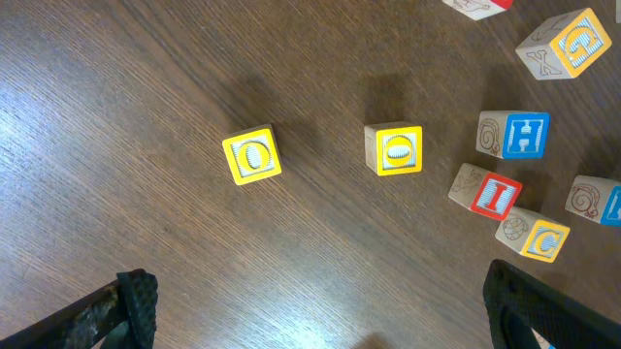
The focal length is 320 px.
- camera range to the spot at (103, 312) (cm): 7.1
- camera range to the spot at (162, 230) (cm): 23.6
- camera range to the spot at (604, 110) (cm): 24.4
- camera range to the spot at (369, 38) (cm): 21.7
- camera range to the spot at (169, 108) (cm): 21.6
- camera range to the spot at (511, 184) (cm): 21.7
